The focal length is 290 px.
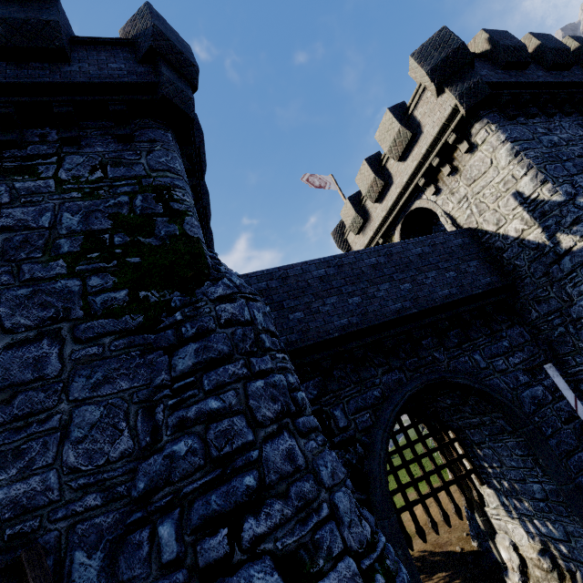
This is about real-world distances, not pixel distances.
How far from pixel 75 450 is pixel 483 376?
984cm

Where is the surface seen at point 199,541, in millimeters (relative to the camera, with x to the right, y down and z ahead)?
(-962, 2627, 3062)

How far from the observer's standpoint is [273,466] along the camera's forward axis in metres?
3.56

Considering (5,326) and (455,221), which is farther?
(455,221)

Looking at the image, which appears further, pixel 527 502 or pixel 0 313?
pixel 527 502

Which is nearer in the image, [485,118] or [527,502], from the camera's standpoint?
[527,502]

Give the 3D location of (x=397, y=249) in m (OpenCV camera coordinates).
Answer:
(3.62, -1.44, 9.93)

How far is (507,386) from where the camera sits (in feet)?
28.5

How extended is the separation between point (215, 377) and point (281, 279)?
4797 millimetres

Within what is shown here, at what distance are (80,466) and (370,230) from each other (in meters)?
15.6

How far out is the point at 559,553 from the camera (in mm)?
8141

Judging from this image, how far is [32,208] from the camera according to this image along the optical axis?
509cm

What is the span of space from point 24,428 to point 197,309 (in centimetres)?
251

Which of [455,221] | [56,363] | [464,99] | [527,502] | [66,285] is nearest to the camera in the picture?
[56,363]

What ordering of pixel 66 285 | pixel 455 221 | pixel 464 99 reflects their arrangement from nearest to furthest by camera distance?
pixel 66 285 → pixel 464 99 → pixel 455 221

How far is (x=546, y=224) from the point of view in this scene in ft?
29.0

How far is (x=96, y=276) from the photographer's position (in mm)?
4684

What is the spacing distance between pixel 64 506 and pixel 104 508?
429 mm

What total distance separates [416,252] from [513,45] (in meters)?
8.52

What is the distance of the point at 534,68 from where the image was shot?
1123 cm

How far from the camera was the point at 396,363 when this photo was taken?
8.22m

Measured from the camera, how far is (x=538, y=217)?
29.5 feet

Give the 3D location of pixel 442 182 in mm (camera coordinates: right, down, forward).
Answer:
(6146, -4437, 11883)
